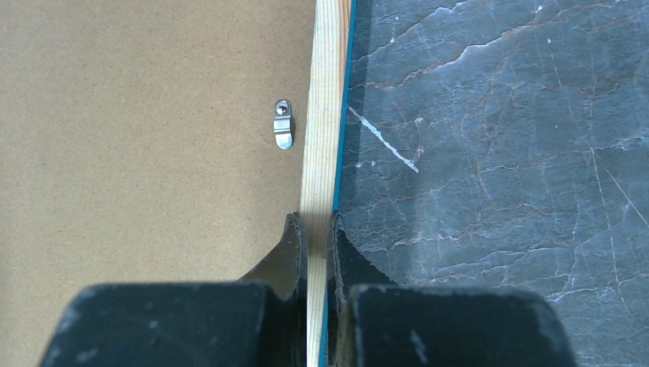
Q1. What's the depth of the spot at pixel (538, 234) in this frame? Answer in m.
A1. 0.149 m

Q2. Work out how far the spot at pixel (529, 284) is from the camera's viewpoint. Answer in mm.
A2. 151 mm

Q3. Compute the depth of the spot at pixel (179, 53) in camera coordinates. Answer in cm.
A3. 16.0 cm

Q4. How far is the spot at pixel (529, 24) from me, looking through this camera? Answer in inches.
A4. 5.7 in

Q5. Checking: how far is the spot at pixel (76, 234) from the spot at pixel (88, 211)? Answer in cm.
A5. 1.5 cm

